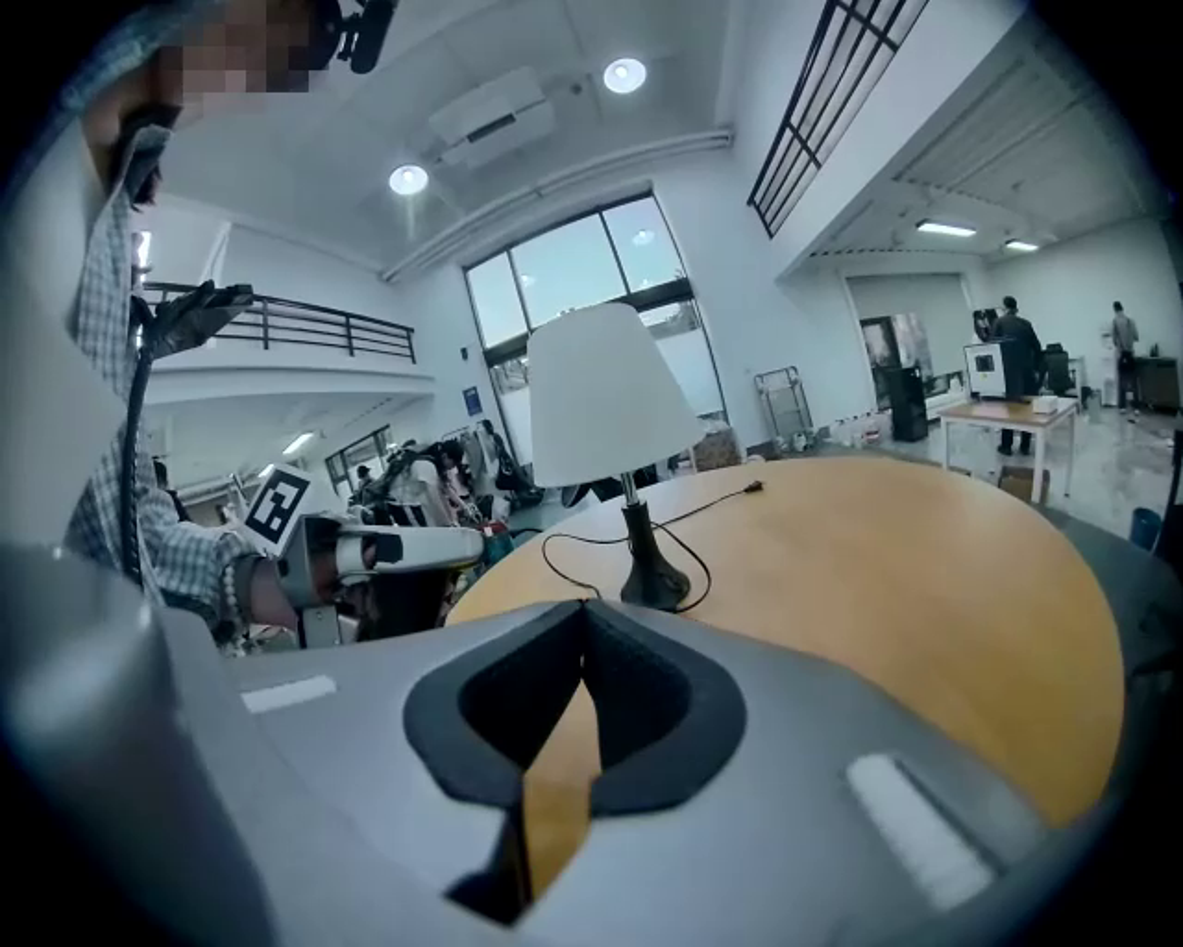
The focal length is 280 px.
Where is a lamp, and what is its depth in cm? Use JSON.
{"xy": [621, 396], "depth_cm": 25.4}
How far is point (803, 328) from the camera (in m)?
2.871
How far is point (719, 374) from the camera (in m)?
3.422
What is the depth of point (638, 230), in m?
3.327
